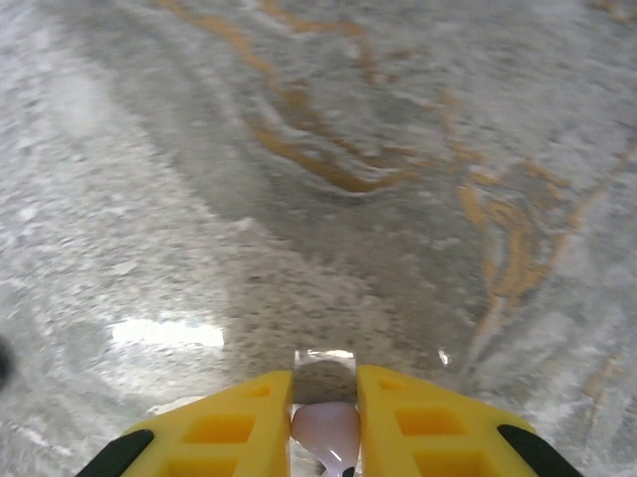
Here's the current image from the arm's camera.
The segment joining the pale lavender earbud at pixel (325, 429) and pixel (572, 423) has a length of 6.3cm.
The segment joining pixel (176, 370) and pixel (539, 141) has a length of 9.5cm.
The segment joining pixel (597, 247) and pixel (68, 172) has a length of 11.3cm.
